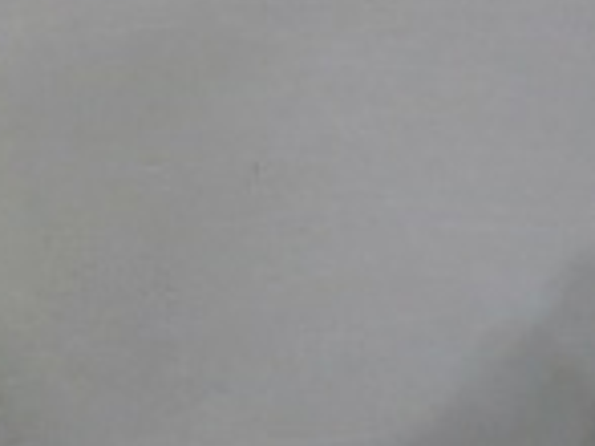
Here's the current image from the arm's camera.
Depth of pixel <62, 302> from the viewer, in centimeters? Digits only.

10.2

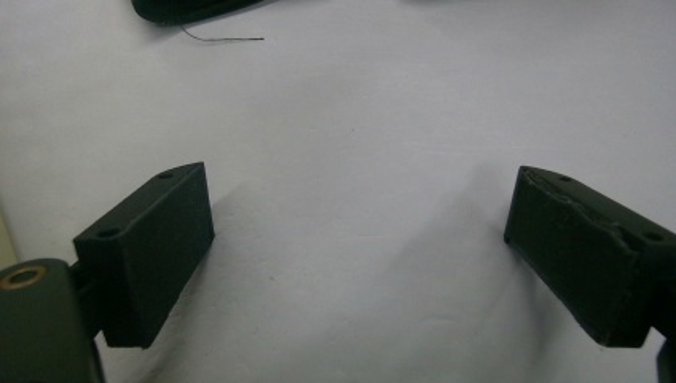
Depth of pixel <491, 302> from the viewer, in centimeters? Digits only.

9.1

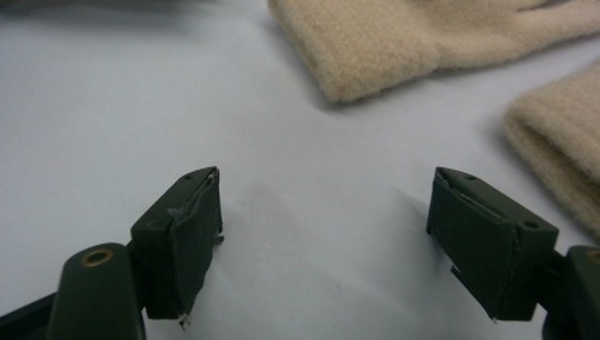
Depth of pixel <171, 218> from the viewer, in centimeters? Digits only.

6.5

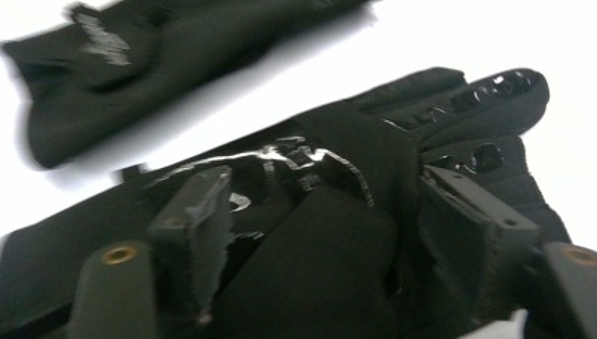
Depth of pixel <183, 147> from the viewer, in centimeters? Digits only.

13.8

